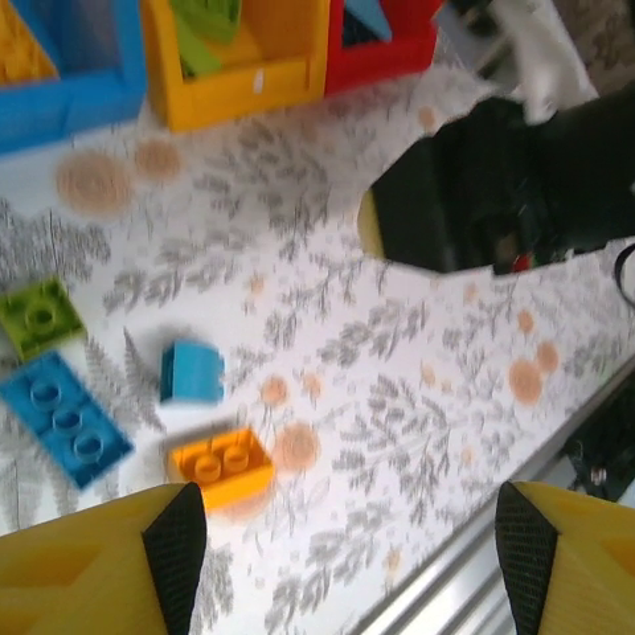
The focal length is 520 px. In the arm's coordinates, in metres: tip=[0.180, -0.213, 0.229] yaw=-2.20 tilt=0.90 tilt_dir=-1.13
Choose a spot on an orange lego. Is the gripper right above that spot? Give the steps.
Orange lego: pixel (220, 463)
Spot straight below the gripper: (138, 494)
Offset right in the picture: about 0.036 m
Offset up in the picture: about 0.015 m
Picture right, in the arm's axes = (cos(yaw), sin(yaw)) = (cos(-2.20), sin(-2.20)) = (-0.589, -0.808)
Picture up, in the arm's axes = (-sin(yaw), cos(yaw)) = (0.808, -0.589)
Move = offset right * picture right + offset up * picture up = 0.036 * (-0.589, -0.808) + 0.015 * (0.808, -0.589) = (-0.009, -0.038) m
New position = tip + move = (0.180, -0.213) + (-0.009, -0.038) = (0.171, -0.251) m
Distance to move = sqrt((-0.009)^2 + (-0.038)^2) = 0.039 m
Lined up (within 0.02 m)? 0.039 >= 0.02, so no
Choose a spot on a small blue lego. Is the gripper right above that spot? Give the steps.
Small blue lego: pixel (192, 372)
Spot straight below the gripper: (138, 494)
Offset right in the picture: about 0.016 m
Offset up in the picture: about 0.061 m
Picture right, in the arm's axes = (cos(yaw), sin(yaw)) = (cos(-2.20), sin(-2.20)) = (-0.589, -0.808)
Picture up, in the arm's axes = (-sin(yaw), cos(yaw)) = (0.808, -0.589)
Move = offset right * picture right + offset up * picture up = 0.016 * (-0.589, -0.808) + 0.061 * (0.808, -0.589) = (0.040, -0.049) m
New position = tip + move = (0.180, -0.213) + (0.040, -0.049) = (0.220, -0.262) m
Distance to move = sqrt(0.040^2 + (-0.049)^2) = 0.063 m
Lined up (within 0.02 m)? 0.063 >= 0.02, so no
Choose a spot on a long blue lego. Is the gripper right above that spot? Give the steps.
Long blue lego: pixel (64, 414)
Spot straight below the gripper: (138, 494)
Offset right in the picture: about -0.041 m
Offset up in the picture: about 0.037 m
Picture right, in the arm's axes = (cos(yaw), sin(yaw)) = (cos(-2.20), sin(-2.20)) = (-0.589, -0.808)
Picture up, in the arm's axes = (-sin(yaw), cos(yaw)) = (0.808, -0.589)
Move = offset right * picture right + offset up * picture up = -0.041 * (-0.589, -0.808) + 0.037 * (0.808, -0.589) = (0.054, 0.011) m
New position = tip + move = (0.180, -0.213) + (0.054, 0.011) = (0.234, -0.202) m
Distance to move = sqrt(0.054^2 + 0.011^2) = 0.055 m
Lined up (within 0.02 m)? 0.055 >= 0.02, so no
